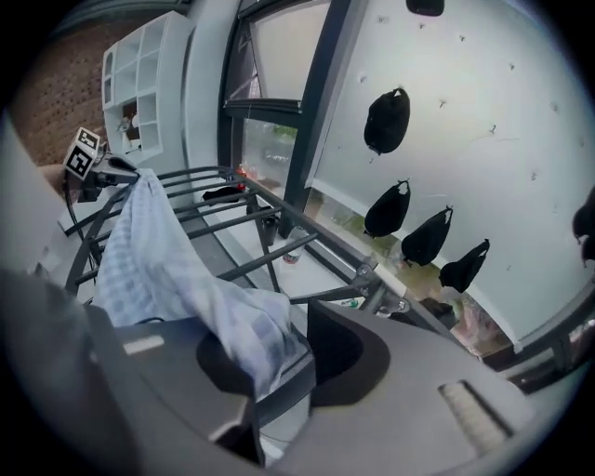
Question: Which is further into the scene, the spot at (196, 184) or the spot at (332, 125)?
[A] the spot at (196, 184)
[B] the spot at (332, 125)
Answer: [A] the spot at (196, 184)

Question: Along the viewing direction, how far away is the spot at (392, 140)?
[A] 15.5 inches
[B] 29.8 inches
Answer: [A] 15.5 inches

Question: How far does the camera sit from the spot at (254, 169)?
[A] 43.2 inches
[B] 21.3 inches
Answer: [A] 43.2 inches

